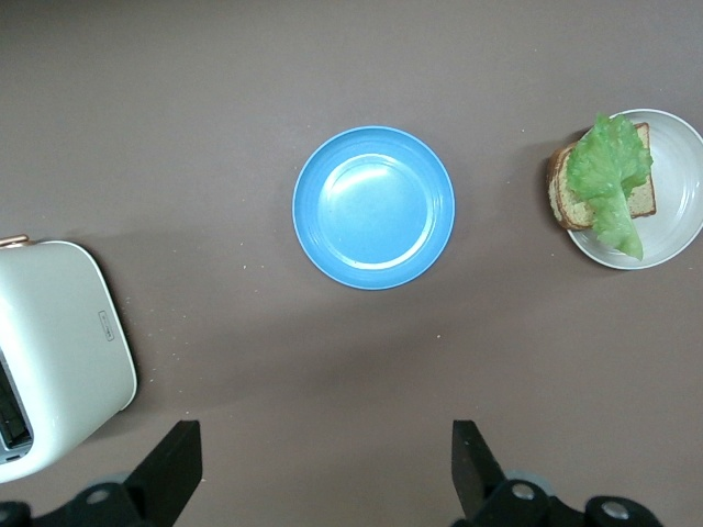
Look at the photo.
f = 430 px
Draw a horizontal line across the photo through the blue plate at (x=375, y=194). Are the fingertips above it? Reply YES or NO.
NO
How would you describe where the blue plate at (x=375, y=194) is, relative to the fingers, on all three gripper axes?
1.4 in right / 4.8 in up / 14.9 in forward
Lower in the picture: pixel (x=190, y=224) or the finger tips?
the finger tips
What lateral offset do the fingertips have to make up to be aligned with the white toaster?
11.1 in left
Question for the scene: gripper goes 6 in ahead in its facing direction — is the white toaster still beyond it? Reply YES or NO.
YES
